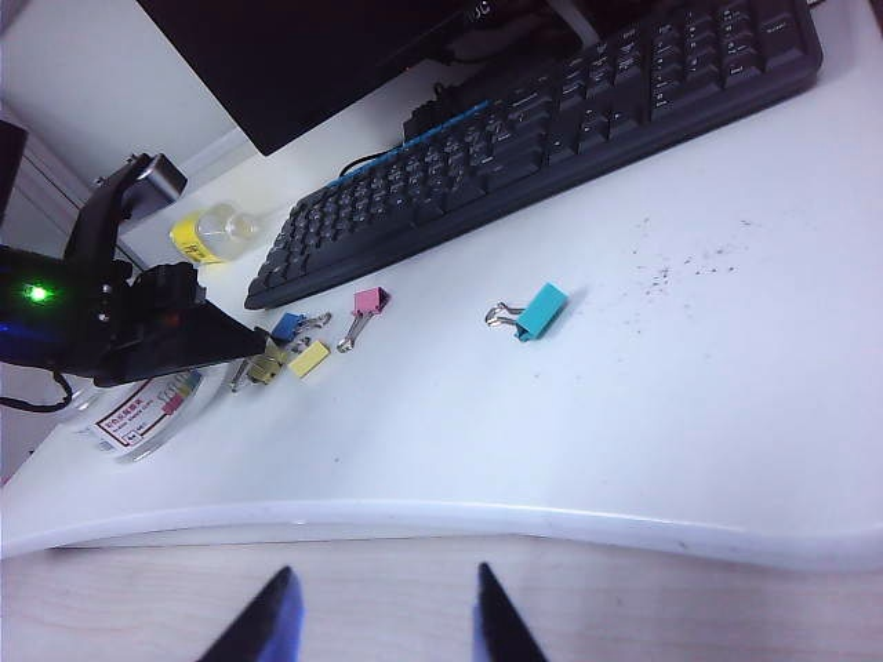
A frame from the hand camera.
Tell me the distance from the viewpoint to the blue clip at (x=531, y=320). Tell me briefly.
11.2 inches.
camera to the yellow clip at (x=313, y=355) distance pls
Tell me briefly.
I'd say 16.0 inches.
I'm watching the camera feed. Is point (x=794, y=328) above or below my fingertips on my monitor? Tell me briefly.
In the photo, point (x=794, y=328) is above the fingertips.
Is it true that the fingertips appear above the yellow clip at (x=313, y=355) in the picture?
No.
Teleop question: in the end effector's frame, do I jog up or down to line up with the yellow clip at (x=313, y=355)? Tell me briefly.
It's down in the gripper's frame.
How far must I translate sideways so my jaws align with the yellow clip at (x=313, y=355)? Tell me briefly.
Estimate: 3.3 inches to the left.
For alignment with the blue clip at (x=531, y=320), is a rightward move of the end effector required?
yes
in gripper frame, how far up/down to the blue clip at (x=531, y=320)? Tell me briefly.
It's 2.5 inches down in the gripper's frame.
